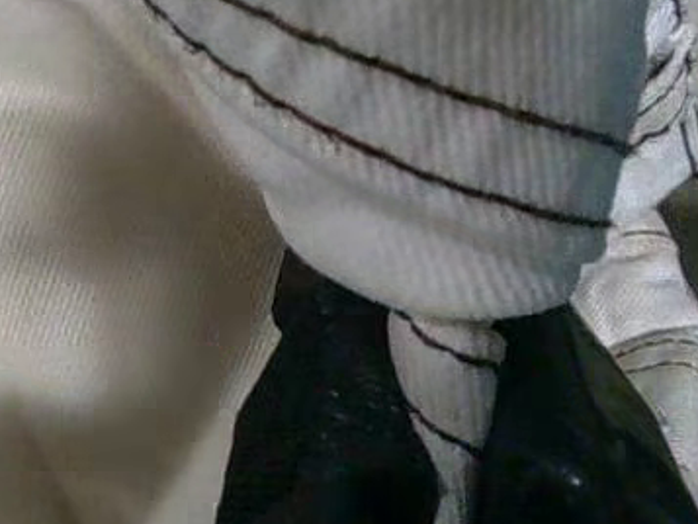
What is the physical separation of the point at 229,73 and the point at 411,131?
0.048 feet

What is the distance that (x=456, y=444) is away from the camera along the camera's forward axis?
0.206 feet

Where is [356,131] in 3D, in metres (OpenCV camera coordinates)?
(0.001, -0.009, 0.058)

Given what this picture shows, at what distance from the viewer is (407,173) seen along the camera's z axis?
58mm

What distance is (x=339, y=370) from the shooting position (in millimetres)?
65

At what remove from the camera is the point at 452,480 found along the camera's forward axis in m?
0.063

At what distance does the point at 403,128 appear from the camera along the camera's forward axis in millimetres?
57

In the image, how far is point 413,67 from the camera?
5.5cm

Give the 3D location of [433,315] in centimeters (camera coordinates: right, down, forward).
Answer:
(0.7, 0.4, 6.4)

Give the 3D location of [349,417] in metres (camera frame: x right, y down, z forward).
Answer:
(0.000, 0.012, 0.062)

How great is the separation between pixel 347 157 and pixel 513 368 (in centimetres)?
2.1

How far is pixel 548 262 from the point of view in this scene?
0.200 feet

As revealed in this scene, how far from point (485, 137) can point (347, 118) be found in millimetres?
10

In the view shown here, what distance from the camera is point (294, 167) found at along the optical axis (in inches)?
2.39

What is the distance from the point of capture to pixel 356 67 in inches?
2.19

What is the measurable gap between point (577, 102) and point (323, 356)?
0.094 feet

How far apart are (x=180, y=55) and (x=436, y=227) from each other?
0.024 meters
